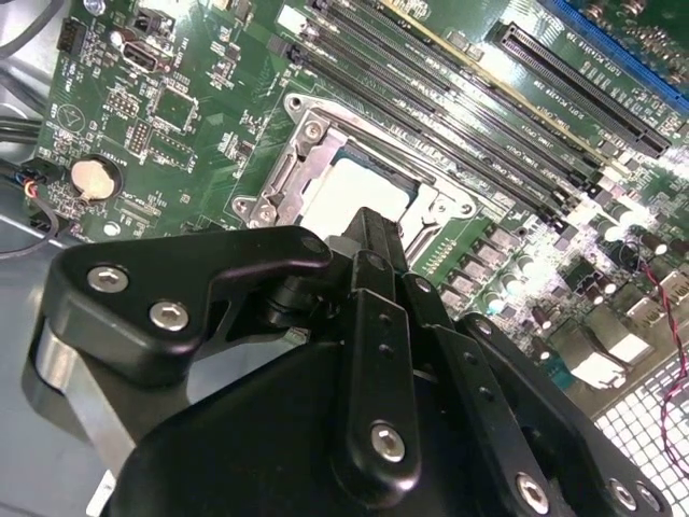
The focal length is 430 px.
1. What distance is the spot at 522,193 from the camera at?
Roughly 0.20 meters from the viewpoint.
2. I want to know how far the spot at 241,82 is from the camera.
That's 0.19 meters.
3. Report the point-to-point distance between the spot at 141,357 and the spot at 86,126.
It's about 0.18 meters.
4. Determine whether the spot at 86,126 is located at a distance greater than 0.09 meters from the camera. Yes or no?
yes
